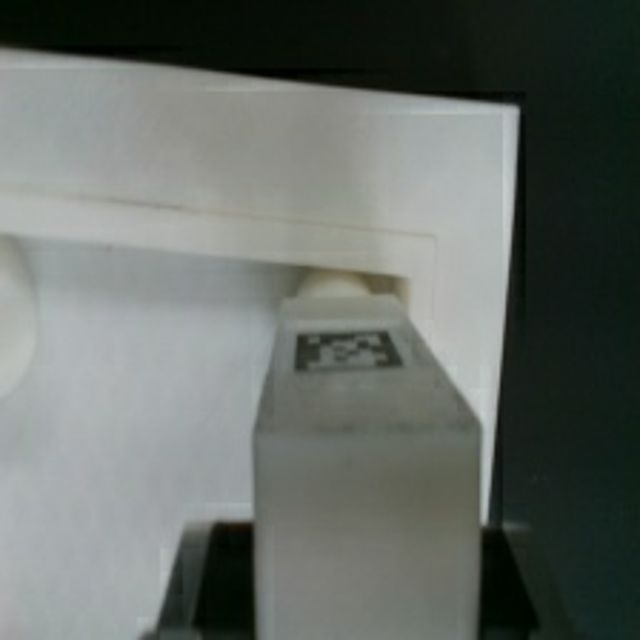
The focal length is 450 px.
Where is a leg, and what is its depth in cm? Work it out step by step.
Pixel: (358, 444)
Endpoints: (255, 455), (478, 455)
Size in the image = 478 - 255 = 223 px
Real size ≈ 3.1 cm
Depth = focal length × real size / size in the image = 450 × 3.1 / 223 = 6.3 cm
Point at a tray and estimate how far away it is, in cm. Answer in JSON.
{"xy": [172, 272], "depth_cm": 15.0}
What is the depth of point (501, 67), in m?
0.145
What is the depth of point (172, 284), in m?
0.151
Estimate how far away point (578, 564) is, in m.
0.169
